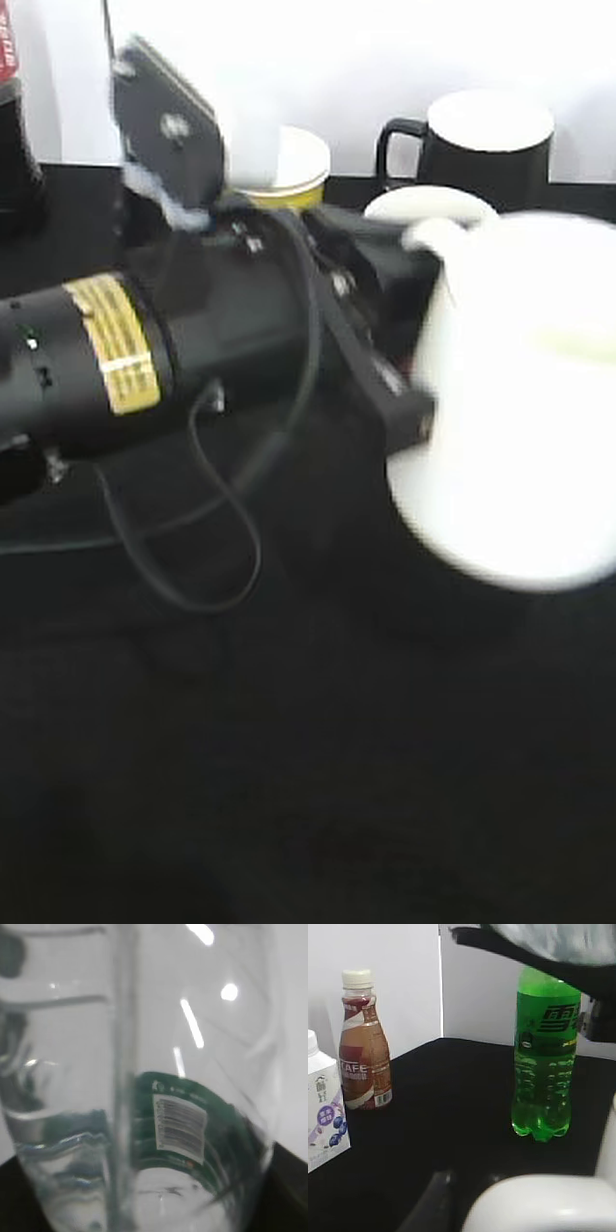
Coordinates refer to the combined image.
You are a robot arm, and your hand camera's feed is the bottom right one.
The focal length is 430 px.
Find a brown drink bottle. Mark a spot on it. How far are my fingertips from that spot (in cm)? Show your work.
Where the fingertips would meet: at (469, 1216), depth ≈ 12.0 cm
Brown drink bottle: at (364, 1042), depth ≈ 49.1 cm
Forward = object depth − fingertip depth = 49.1 − 12.0 = 37.1 cm
Right of the fingertips ≈ -11.1 cm
Down from the fingertips ≈ -8.8 cm
Distance = √(forward² + right² + down²) = √(37.1² + (-11.1)² + (-8.8)²) = 39.7 cm
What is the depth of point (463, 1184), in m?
0.411
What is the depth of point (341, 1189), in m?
0.396
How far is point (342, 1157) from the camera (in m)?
0.443
